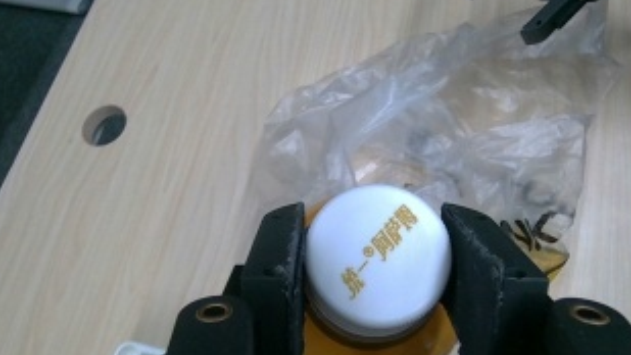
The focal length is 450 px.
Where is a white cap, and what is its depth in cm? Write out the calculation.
Position in the image: (378, 258)
Endpoints: (378, 186), (378, 339)
Span in pixels = 339 - 186 = 153 px
True span ≈ 3.1 cm
Distance from the camera = focal length × true span / span in pixels = 450 × 3.1 / 153 = 9.1 cm
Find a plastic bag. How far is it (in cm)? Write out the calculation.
Position in the image: (454, 119)
Endpoints: (313, 84), (585, 139)
Span in pixels = √((585 - 313)² + (139 - 84)²) = 278 px
True span ≈ 23.7 cm
Distance from the camera = focal length × true span / span in pixels = 450 × 23.7 / 278 = 38.4 cm
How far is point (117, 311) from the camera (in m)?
0.391
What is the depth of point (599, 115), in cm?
40.1
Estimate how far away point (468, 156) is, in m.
0.350
